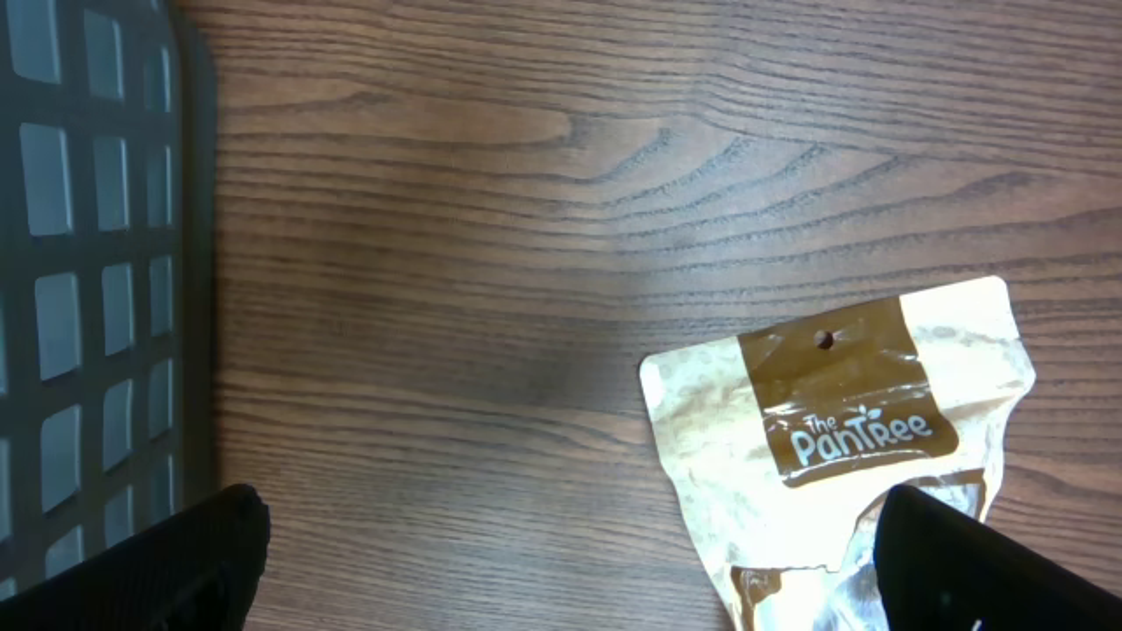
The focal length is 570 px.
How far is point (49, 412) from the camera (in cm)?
14.3
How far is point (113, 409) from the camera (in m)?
0.168
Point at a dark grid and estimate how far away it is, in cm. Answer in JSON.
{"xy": [60, 106], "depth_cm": 13.8}
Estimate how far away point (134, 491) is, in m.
0.183
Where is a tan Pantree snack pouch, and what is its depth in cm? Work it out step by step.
Location: (831, 405)
Endpoints: (682, 513), (1002, 434)
Span in pixels = √((1002 − 682)² + (513 − 434)²) = 330 px
Physical span ≈ 14.6 cm
Distance = focal length × physical span ÷ span in pixels = 570 × 14.6 ÷ 330 = 25.2 cm
